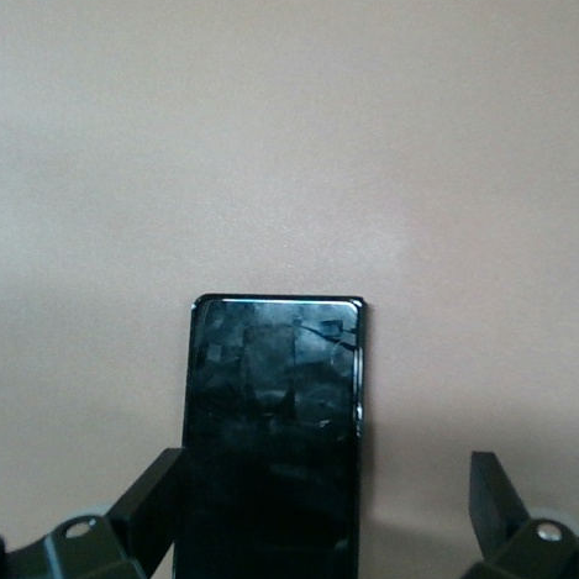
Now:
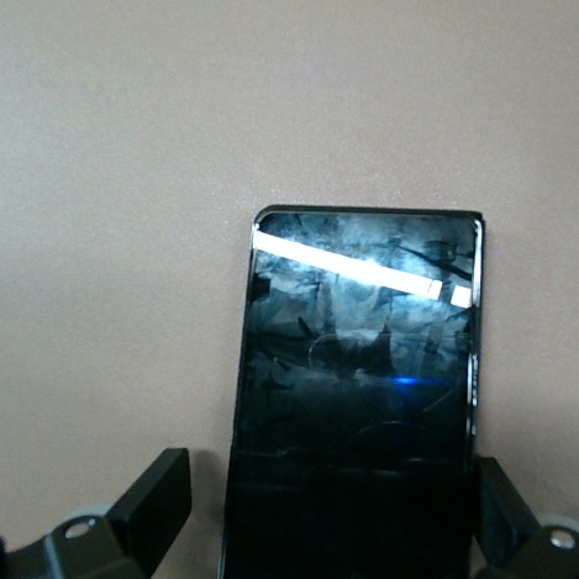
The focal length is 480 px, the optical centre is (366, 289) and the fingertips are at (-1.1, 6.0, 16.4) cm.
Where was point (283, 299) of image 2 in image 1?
[215, 368]
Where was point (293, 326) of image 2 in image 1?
[223, 389]
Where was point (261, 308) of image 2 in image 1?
[198, 375]
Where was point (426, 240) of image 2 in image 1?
[320, 320]
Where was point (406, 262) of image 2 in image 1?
[305, 337]
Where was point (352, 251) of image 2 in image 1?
[265, 330]
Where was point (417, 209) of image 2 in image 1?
[314, 295]
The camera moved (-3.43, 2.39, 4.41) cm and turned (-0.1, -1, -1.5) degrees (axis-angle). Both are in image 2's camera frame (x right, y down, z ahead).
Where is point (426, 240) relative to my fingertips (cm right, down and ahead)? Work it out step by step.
Match in image 1: (320, 320)
Lens distortion: small
Corrected for the turn = (320, 320) rotated by (0.1, 1, 1.5) degrees = (328, 318)
Disparity in x = 328 - 426 = -98 px
Pixels from centre = 328 - 366 = -38 px
Depth = (focal length * move right - pixels from centre * move ahead) / disparity = (480 * (-3.43) - (-38) * 4.41) / (-98) = (-1646.4 - (-167.58)) / (-98) = -1478.82 / (-98) = 15.1 cm
Right of the camera = (x - centre x) * depth / focal length = (426 - 366) * 15.1 / 480 = 1.9 cm
Down from the camera = (y - centre y) * depth / focal length = (240 - 289) * 15.1 / 480 = -1.5 cm
Offset = (right, down, depth) - fingertips = (1.9, -1.5, 15.1) - (-1.1, 6.0, 16.4) = (3.0, -7.5, -1.3) cm
Would closing now pinch that exact spot? no
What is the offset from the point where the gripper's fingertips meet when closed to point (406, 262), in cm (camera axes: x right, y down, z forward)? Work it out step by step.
Match in image 1: (305, 337)
Lens distortion: small
Corrected for the turn = (305, 337) rotated by (0.1, 1, 1.5) degrees = (312, 335)
Disparity in x = 312 - 406 = -94 px
Pixels from centre = 312 - 366 = -54 px
Depth = (focal length * move right - pixels from centre * move ahead) / disparity = (480 * (-3.43) - (-54) * 4.41) / (-94) = (-1646.4 - (-238.14)) / (-94) = -1408.26 / (-94) = 15.0 cm
Right of the camera = (x - centre x) * depth / focal length = (406 - 366) * 15.0 / 480 = 1.2 cm
Down from the camera = (y - centre y) * depth / focal length = (262 - 289) * 15.0 / 480 = -0.8 cm
Offset = (right, down, depth) - fingertips = (1.2, -0.8, 15.0) - (-1.1, 6.0, 16.4) = (2.3, -6.8, -1.4) cm
Would closing now pinch that exact spot? no
